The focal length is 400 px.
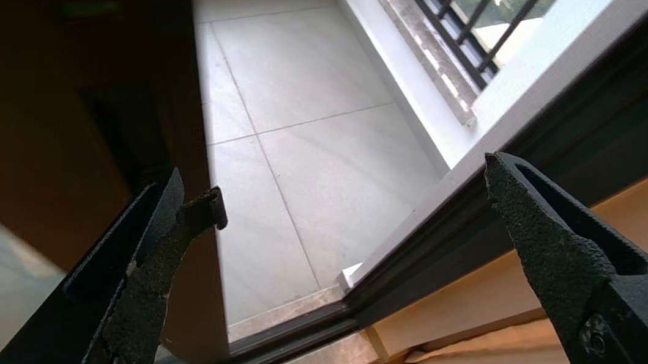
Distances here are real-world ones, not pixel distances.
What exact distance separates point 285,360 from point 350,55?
1292 millimetres

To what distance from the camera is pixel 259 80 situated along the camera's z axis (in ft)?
5.186

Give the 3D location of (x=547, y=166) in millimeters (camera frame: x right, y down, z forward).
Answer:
(260, -18, 463)

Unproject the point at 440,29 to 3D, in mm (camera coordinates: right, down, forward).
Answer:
(426, -562, 1454)

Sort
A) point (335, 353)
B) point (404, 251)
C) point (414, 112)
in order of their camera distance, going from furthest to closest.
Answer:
point (414, 112)
point (335, 353)
point (404, 251)

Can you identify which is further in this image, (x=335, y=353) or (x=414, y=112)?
(x=414, y=112)

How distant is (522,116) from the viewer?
0.481 m

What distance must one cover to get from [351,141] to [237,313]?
0.775 m

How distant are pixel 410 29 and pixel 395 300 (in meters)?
1.023

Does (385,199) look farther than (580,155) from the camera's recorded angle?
Yes

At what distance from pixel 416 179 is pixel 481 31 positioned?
1.879ft

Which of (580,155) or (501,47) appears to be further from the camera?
(501,47)

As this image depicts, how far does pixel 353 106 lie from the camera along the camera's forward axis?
1.649m

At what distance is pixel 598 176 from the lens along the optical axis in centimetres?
42.4

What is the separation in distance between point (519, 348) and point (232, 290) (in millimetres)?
792

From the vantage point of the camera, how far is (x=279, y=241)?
4.251 ft

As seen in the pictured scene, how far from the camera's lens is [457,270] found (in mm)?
692

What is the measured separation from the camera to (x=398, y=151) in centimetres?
159.4

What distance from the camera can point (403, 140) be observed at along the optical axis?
5.342 ft

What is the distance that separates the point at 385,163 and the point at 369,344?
68.3cm

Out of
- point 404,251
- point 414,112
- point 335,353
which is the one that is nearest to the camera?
point 404,251

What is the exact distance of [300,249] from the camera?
1.300m

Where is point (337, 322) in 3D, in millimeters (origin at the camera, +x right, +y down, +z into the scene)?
(39, 433, 1207)
